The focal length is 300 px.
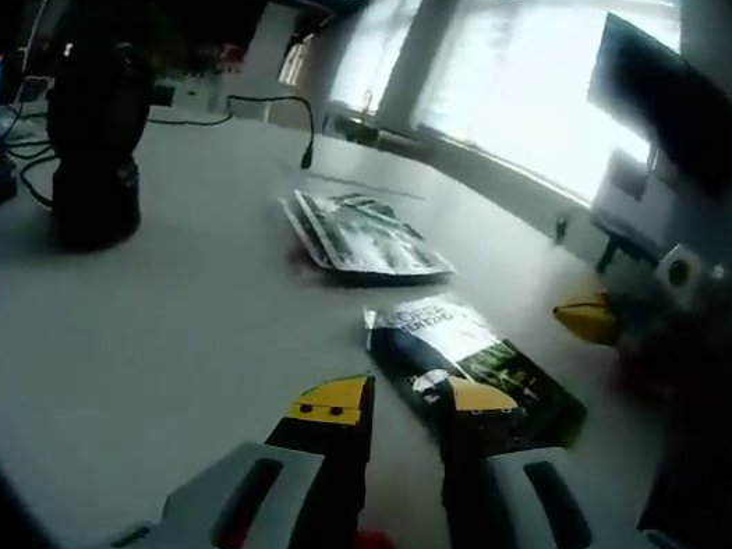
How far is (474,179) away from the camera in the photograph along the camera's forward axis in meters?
1.61

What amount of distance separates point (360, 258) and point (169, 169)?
1.154 ft

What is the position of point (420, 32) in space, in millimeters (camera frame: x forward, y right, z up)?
(2014, 440, 2232)

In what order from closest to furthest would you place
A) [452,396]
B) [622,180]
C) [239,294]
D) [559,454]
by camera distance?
[559,454]
[452,396]
[239,294]
[622,180]

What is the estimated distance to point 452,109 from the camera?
5.816 ft

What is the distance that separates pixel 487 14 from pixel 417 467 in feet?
8.05

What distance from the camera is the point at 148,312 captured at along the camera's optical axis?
142 mm

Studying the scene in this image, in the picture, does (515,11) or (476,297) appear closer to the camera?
(476,297)

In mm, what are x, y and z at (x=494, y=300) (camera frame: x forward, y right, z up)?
(290, 134, -29)

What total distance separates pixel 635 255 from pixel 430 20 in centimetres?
265.8

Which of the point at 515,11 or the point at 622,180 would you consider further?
the point at 515,11

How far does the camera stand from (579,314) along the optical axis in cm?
19.8

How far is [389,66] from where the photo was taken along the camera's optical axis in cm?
247.8

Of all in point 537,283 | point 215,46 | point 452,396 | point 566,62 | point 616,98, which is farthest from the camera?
point 215,46

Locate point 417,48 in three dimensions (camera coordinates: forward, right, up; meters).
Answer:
(2.072, 0.416, 2.057)

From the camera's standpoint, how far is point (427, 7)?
6.208 feet

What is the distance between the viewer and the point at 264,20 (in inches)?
131.00

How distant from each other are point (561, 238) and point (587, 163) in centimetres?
56.6

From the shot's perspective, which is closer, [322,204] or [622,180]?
[322,204]

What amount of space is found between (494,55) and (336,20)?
3.74 meters

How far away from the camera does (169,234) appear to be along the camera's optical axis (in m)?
0.22

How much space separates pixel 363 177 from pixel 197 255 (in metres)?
0.46

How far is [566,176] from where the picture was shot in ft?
3.57
